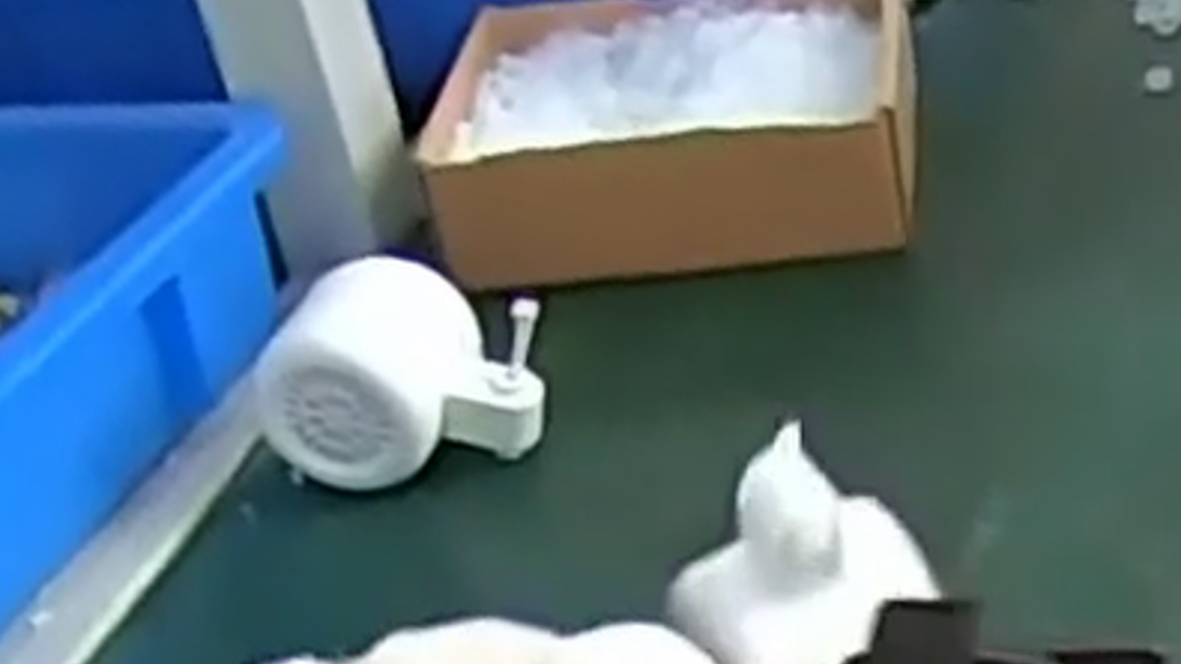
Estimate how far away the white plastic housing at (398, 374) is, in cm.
66.3
